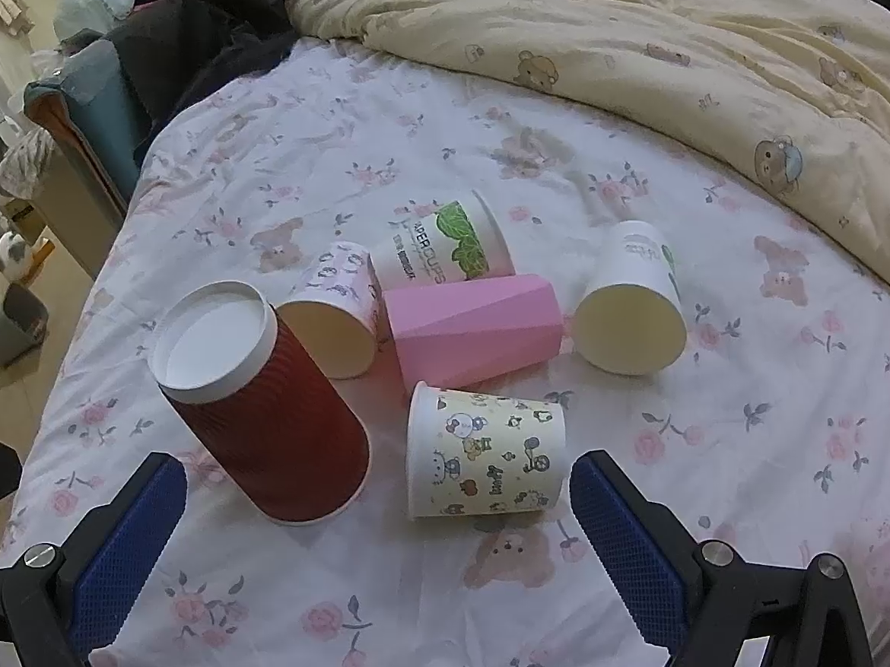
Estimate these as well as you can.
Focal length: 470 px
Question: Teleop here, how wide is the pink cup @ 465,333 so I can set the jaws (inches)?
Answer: ~2.2 inches.

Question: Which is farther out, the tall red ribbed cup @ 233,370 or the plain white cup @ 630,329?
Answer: The plain white cup.

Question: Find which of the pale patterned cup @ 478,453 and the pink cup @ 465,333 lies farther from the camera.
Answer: The pink cup.

